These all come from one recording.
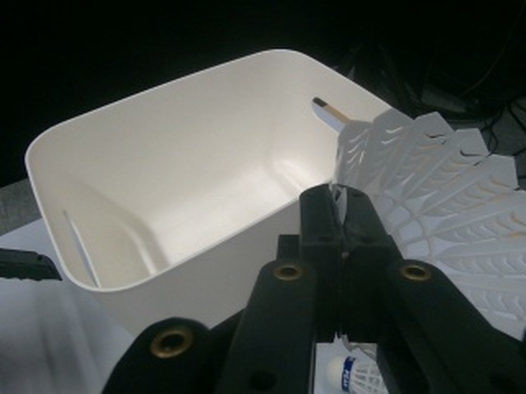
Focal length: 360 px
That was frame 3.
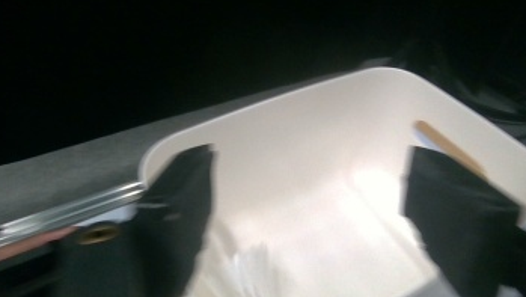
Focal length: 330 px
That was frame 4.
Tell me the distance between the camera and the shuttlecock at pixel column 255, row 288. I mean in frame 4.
0.317 m
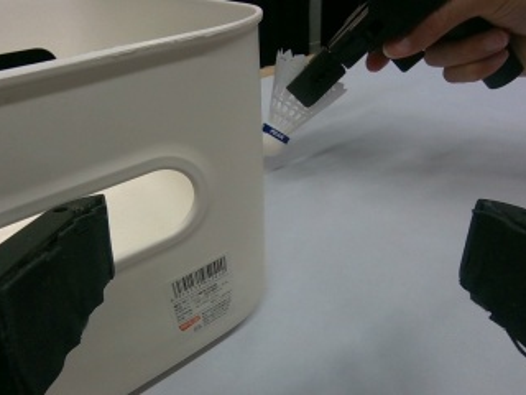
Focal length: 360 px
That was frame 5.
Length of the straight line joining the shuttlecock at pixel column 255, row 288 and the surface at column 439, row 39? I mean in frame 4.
1.405 m
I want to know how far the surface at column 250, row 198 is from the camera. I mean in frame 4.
0.353 m
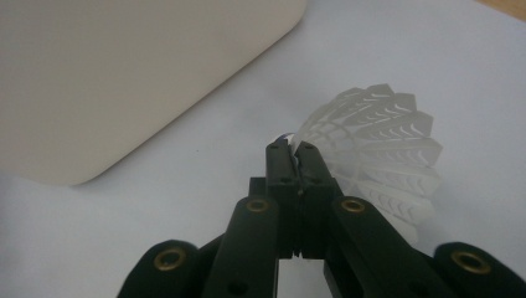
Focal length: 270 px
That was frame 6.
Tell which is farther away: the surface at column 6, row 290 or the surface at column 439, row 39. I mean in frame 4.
The surface at column 439, row 39
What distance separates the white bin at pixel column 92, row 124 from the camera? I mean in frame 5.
0.095 m
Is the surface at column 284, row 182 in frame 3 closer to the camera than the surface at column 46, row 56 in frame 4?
Yes
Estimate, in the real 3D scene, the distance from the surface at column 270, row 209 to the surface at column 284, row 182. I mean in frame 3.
0.044 m
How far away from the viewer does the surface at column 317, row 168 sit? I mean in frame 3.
0.412 m
